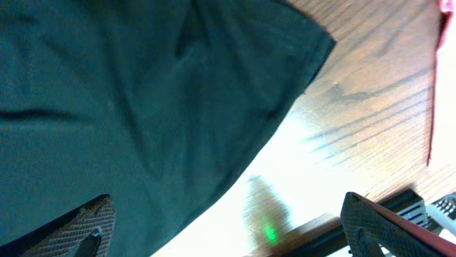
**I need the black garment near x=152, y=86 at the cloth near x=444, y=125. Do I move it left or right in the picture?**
right

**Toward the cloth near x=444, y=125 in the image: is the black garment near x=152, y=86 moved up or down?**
down

